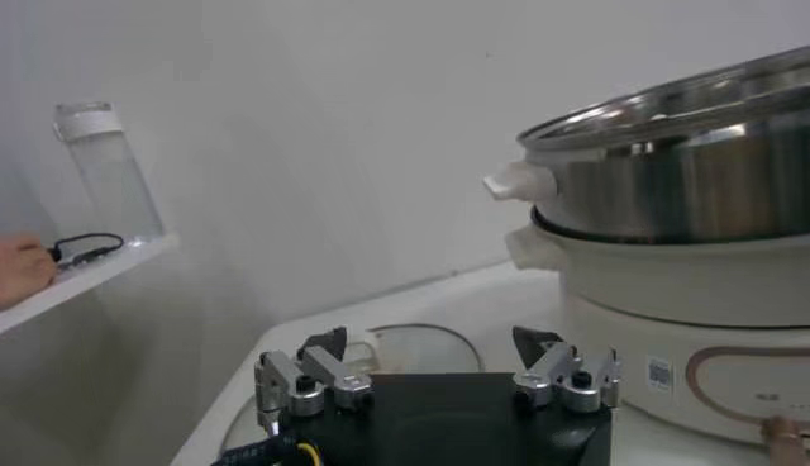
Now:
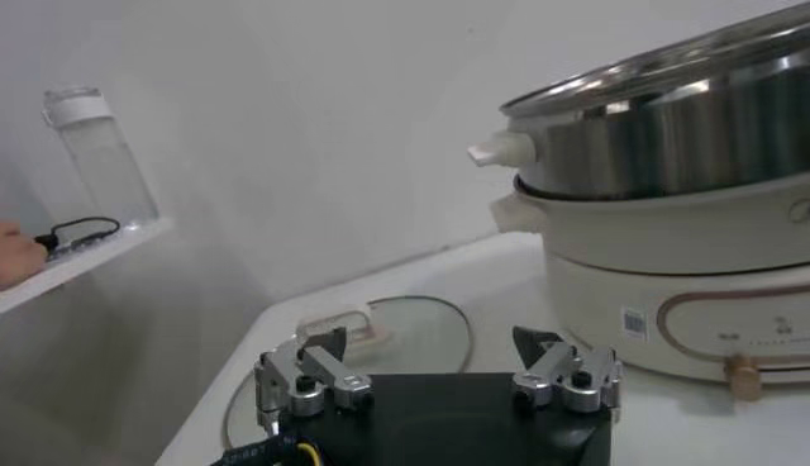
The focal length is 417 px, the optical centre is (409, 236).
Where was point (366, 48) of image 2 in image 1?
[380, 69]
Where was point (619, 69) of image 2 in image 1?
[640, 99]
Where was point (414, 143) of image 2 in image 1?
[425, 166]
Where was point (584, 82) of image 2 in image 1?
[603, 112]
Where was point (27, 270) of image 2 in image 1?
[28, 288]
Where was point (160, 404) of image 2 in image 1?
[156, 423]
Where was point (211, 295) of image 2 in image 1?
[214, 313]
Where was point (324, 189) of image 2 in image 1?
[332, 209]
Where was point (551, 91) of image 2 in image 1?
[569, 120]
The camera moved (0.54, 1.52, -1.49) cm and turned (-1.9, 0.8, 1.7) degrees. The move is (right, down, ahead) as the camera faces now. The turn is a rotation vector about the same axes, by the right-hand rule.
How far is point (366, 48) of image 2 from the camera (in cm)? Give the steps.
In image 1: (380, 69)
Lens distortion: small
With the camera's turn undone = (380, 69) rotated by (1.9, -0.8, -1.7) degrees = (368, 54)
Shift in y = 54 - 48 = 6 px, too small to triangulate
Depth by eye ≈ 63.8 cm
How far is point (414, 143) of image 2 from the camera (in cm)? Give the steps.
In image 1: (425, 166)
Lens distortion: small
With the camera's turn undone = (425, 166) rotated by (1.9, -0.8, -1.7) degrees = (417, 151)
Shift in y = 151 - 143 = 8 px, too small to triangulate
Depth by eye ≈ 67.7 cm
